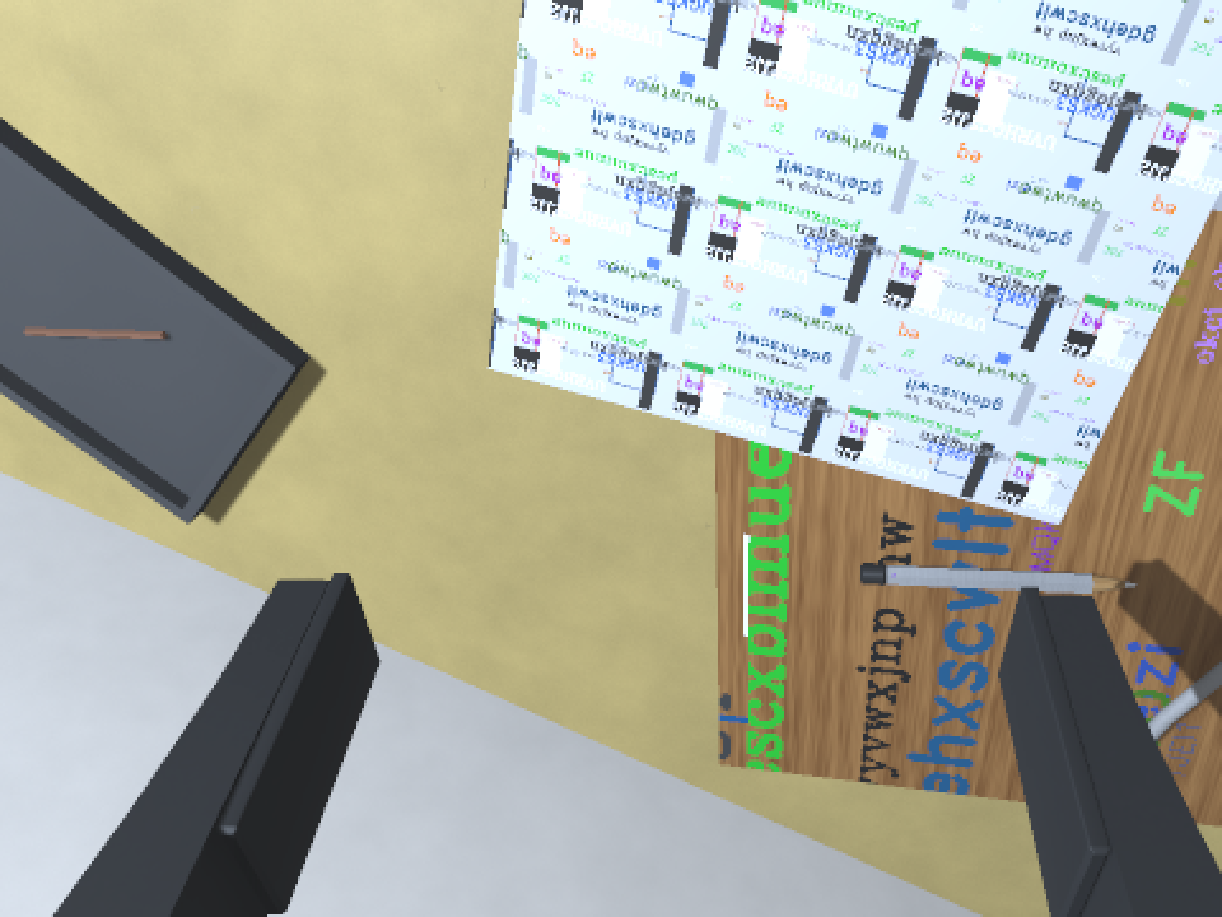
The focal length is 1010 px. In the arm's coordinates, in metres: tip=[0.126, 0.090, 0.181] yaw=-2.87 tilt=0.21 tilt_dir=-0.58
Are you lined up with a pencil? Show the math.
Pencil: pixel (986, 579)
Spot straight below the gripper: (824, 188)
Gap right in the image ≈ 0.067 m
Gap up in the image ≈ -0.136 m
Image right, in the arm's axes = (cos(yaw), sin(yaw)) = (cos(-2.87), sin(-2.87)) = (-0.963, -0.268)
Image up, in the arm's axes = (-sin(yaw), cos(yaw)) = (0.268, -0.963)
Move = gap right * image right + gap up * image up = 0.067 * (-0.963, -0.268) + (-0.136) * (0.268, -0.963) = (-0.101, 0.113) m
New position = tip + move = (0.126, 0.090) + (-0.101, 0.113) = (0.025, 0.203) m
Distance to move = sqrt((-0.101)^2 + 0.113^2) = 0.152 m
Lined up (within 0.02 m)? 0.152 >= 0.02, so no
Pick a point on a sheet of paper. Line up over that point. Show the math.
Sheet of paper: pixel (871, 217)
Spot straight below the gripper: (824, 188)
Gap right in the image ≈ 0.015 m
Gap up in the image ≈ -0.008 m
Image right, in the arm's axes = (cos(yaw), sin(yaw)) = (cos(-2.87), sin(-2.87)) = (-0.963, -0.268)
Image up, in the arm's axes = (-sin(yaw), cos(yaw)) = (0.268, -0.963)
Move = gap right * image right + gap up * image up = 0.015 * (-0.963, -0.268) + (-0.008) * (0.268, -0.963) = (-0.017, 0.004) m
New position = tip + move = (0.126, 0.090) + (-0.017, 0.004) = (0.109, 0.094) m
Distance to move = sqrt((-0.017)^2 + 0.004^2) = 0.017 m
Lined up already (within 0.02 m)? 0.017 < 0.02, so yes
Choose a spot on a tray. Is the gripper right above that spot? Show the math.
Tray: pixel (95, 273)
Spot straight below the gripper: (824, 188)
Gap right in the image ≈ -0.259 m
Gap up in the image ≈ -0.044 m
Image right, in the arm's axes = (cos(yaw), sin(yaw)) = (cos(-2.87), sin(-2.87)) = (-0.963, -0.268)
Image up, in the arm's axes = (-sin(yaw), cos(yaw)) = (0.268, -0.963)
Move = gap right * image right + gap up * image up = -0.259 * (-0.963, -0.268) + (-0.044) * (0.268, -0.963) = (0.238, 0.112) m
New position = tip + move = (0.126, 0.090) + (0.238, 0.112) = (0.364, 0.202) m
Distance to move = sqrt(0.238^2 + 0.112^2) = 0.263 m
Lined up (within 0.02 m)? 0.263 >= 0.02, so no
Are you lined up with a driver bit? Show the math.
Driver bit: pixel (95, 332)
Spot straight below the gripper: (824, 188)
Gap right in the image ≈ -0.265 m
Gap up in the image ≈ -0.066 m
Image right, in the arm's axes = (cos(yaw), sin(yaw)) = (cos(-2.87), sin(-2.87)) = (-0.963, -0.268)
Image up, in the arm's axes = (-sin(yaw), cos(yaw)) = (0.268, -0.963)
Move = gap right * image right + gap up * image up = -0.265 * (-0.963, -0.268) + (-0.066) * (0.268, -0.963) = (0.238, 0.135) m
New position = tip + move = (0.126, 0.090) + (0.238, 0.135) = (0.364, 0.225) m
Distance to move = sqrt(0.238^2 + 0.135^2) = 0.274 m
Lined up (within 0.02 m)? 0.274 >= 0.02, so no
